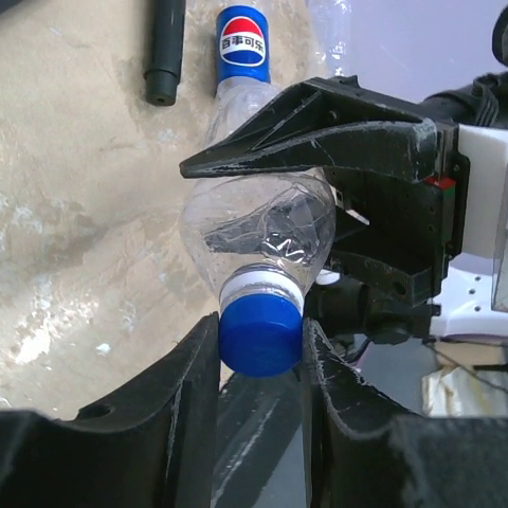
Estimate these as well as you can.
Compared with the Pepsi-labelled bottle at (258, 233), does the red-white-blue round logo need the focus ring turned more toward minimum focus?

no

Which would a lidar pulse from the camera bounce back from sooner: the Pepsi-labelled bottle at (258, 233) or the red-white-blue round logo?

the Pepsi-labelled bottle

